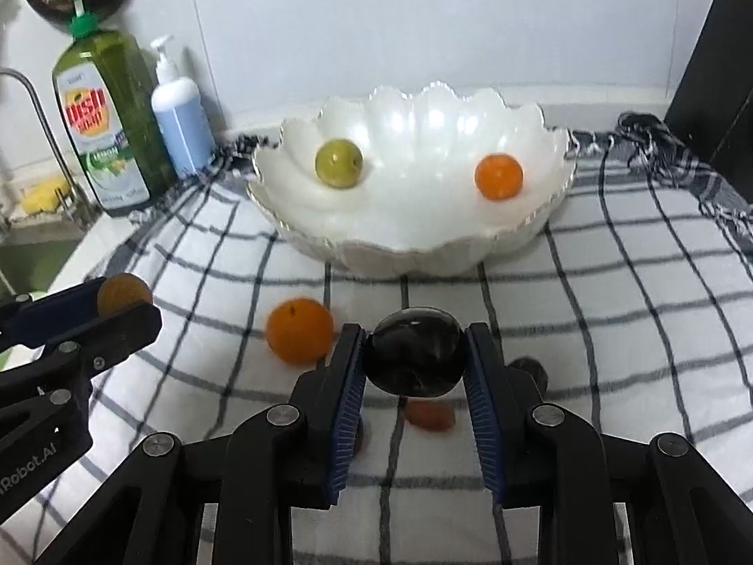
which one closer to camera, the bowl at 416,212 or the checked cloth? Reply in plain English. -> The checked cloth, I think.
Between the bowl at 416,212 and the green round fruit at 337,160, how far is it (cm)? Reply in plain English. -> About 9 centimetres apart.
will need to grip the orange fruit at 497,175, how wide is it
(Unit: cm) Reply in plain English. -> About 4 centimetres across.
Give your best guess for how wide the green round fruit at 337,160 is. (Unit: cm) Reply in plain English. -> Somewhere near 5 centimetres.
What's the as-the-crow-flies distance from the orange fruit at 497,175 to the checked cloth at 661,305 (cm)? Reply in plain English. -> The distance is about 18 centimetres.
